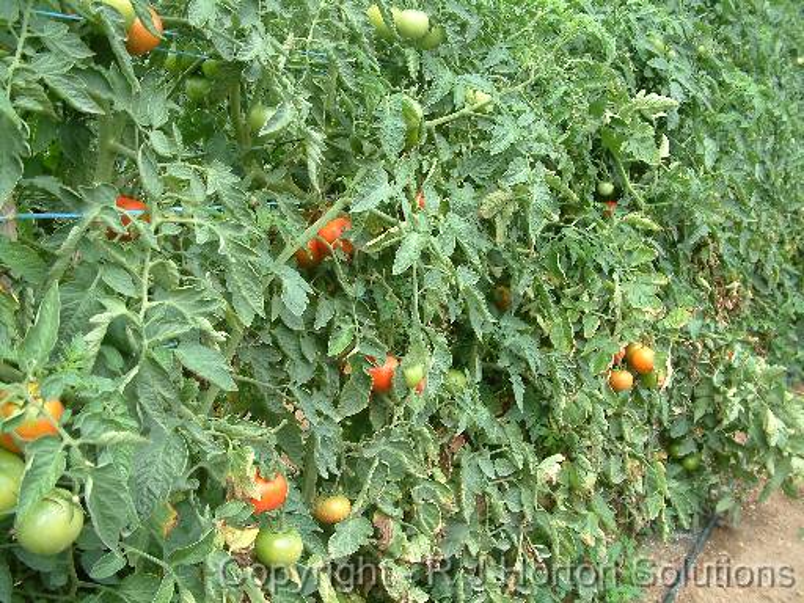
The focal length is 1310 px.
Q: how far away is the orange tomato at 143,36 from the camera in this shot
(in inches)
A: 62.5 in.
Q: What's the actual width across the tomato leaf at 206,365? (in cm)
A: 3.5 cm.
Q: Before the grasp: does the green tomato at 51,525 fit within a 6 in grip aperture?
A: Yes.
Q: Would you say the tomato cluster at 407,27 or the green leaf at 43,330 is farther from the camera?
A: The tomato cluster.
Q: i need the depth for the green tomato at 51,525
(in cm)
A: 132.6 cm.
